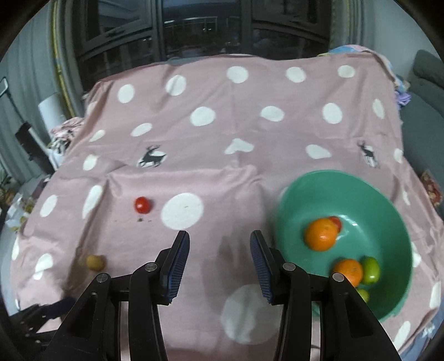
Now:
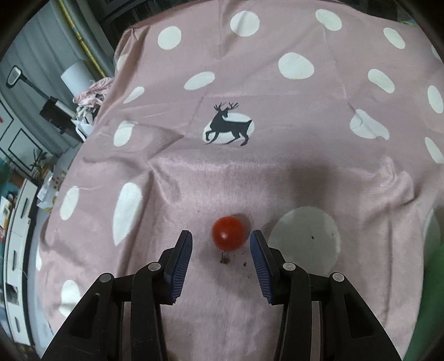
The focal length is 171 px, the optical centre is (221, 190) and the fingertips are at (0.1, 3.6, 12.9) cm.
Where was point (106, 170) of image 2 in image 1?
[78, 184]
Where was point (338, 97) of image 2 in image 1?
[227, 133]
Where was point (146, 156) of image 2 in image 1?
[105, 173]
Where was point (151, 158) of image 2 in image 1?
[108, 173]
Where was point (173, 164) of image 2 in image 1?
[119, 175]
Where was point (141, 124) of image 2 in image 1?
[102, 157]
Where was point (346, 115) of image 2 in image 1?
[226, 144]
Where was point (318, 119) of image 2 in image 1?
[205, 149]
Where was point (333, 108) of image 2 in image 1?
[220, 141]
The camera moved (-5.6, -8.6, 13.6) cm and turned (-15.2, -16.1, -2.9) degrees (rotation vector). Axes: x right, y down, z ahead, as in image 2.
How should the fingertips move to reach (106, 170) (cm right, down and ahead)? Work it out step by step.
In image 1: (78, 184)
Lens distortion: too large to triangulate
Depth ~ 21.8 cm
Right of the camera ~ -17.6 cm
Down from the camera ~ -3.1 cm
From the fingertips = (right, down, depth) - fingertips = (-17.6, -3.1, 21.8) - (0.1, 3.6, 12.9) = (-17.7, -6.7, 8.9) cm
Between the fingers? no
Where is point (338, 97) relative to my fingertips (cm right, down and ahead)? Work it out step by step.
In image 1: (227, 133)
Lens distortion: too large to triangulate
Depth ~ 18.9 cm
Right of the camera ~ 18.0 cm
Down from the camera ~ -14.4 cm
From the fingertips = (right, down, depth) - fingertips = (18.0, -14.4, 18.9) - (0.1, 3.6, 12.9) = (17.9, -18.0, 6.0) cm
Between the fingers? no
